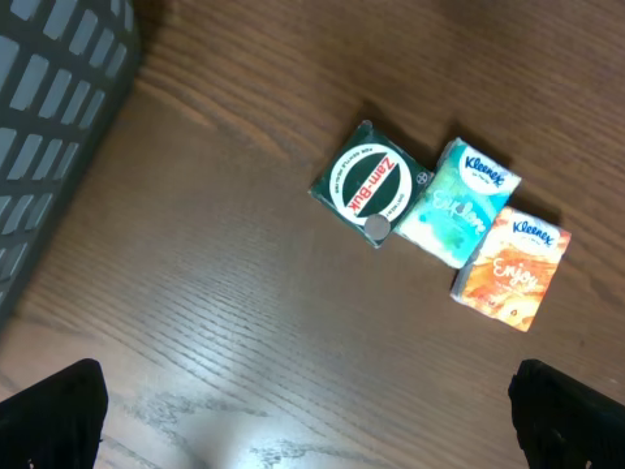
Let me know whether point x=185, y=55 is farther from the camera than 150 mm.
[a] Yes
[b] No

[a] Yes

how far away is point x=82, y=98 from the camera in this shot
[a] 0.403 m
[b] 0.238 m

[b] 0.238 m

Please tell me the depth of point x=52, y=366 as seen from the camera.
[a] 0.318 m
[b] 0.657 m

[a] 0.318 m

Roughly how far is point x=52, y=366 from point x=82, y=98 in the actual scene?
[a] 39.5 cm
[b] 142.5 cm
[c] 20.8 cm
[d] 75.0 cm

[c] 20.8 cm

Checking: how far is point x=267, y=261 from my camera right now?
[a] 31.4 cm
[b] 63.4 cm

[a] 31.4 cm

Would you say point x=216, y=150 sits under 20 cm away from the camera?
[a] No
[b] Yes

[a] No

